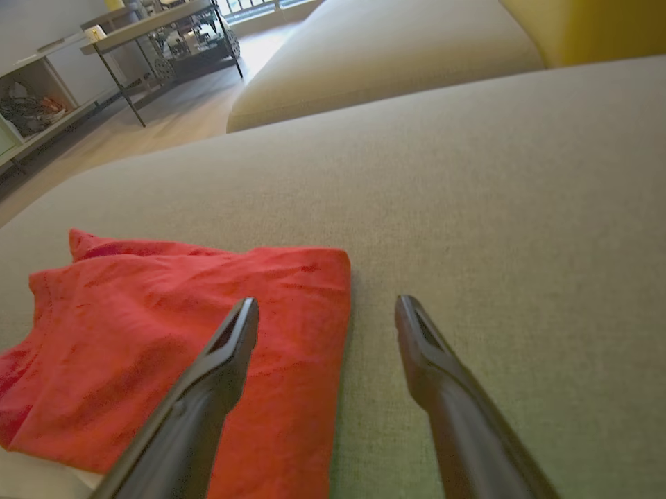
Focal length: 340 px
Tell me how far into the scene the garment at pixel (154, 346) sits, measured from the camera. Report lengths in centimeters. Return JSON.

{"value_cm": 15.9}

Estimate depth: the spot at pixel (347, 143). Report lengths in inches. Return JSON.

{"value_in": 13.1}

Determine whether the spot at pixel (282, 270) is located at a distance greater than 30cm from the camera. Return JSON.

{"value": false}

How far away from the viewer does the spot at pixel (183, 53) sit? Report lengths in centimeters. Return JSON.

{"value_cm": 275.4}

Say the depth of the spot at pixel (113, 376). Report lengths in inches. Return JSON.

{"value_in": 6.1}

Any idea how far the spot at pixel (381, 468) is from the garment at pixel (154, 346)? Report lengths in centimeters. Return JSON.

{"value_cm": 11.8}

